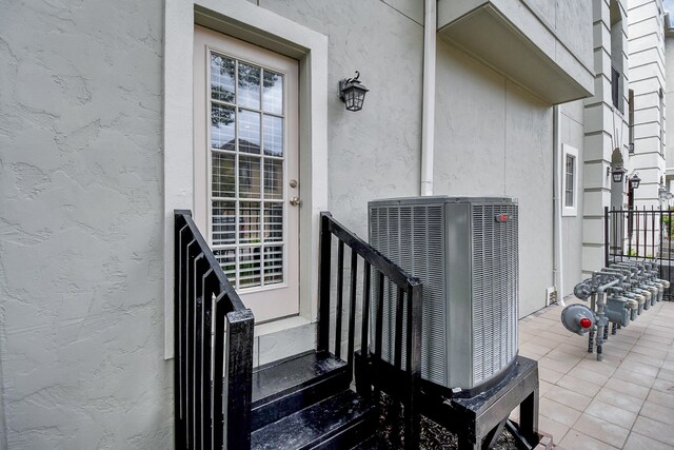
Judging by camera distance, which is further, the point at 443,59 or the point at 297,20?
the point at 443,59

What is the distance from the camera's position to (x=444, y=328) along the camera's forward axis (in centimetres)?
179

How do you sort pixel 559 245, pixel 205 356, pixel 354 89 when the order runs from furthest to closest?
1. pixel 559 245
2. pixel 354 89
3. pixel 205 356

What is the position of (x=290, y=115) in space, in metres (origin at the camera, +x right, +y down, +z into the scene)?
(-0.34, -0.78, 2.31)

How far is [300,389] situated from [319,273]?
750 millimetres

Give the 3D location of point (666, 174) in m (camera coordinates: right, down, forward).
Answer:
(14.44, -2.22, 14.14)

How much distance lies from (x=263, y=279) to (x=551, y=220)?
5.07 meters

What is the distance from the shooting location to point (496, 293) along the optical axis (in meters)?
1.88

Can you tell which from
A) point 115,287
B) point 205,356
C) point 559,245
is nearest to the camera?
point 205,356

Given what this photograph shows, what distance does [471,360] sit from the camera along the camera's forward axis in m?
1.74

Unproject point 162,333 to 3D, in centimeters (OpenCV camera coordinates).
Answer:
(-92, 57, 171)

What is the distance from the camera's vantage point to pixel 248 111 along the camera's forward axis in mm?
2107

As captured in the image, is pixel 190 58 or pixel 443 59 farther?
pixel 443 59

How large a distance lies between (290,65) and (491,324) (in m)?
2.16

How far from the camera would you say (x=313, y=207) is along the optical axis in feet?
7.41

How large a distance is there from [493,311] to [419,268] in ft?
1.61

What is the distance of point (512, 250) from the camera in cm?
203

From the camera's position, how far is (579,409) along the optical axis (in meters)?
2.50

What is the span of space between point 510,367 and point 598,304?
7.28 feet

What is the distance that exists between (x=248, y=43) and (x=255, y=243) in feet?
4.32

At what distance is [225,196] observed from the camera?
2.02m

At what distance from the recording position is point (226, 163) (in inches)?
80.0
